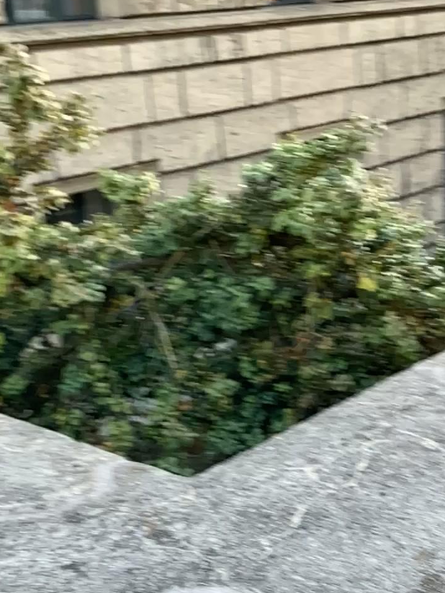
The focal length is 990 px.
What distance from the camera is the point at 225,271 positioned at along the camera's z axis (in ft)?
9.90

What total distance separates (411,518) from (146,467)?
0.39 metres

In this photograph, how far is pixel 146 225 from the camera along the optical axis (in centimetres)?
303

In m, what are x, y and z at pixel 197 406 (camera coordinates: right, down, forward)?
(-0.07, 0.31, 2.82)

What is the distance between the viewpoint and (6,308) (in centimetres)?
280

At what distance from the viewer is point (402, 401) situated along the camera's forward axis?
1433mm

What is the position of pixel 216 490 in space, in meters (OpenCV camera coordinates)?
(-0.01, 0.24, 1.19)

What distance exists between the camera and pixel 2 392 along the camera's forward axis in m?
2.75

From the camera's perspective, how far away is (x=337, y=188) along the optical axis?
105 inches

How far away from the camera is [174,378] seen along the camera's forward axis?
281cm

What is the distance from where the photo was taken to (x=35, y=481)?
1239mm

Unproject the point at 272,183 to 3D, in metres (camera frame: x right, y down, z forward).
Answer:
(0.14, -0.31, 2.80)

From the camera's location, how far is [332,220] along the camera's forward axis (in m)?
2.70
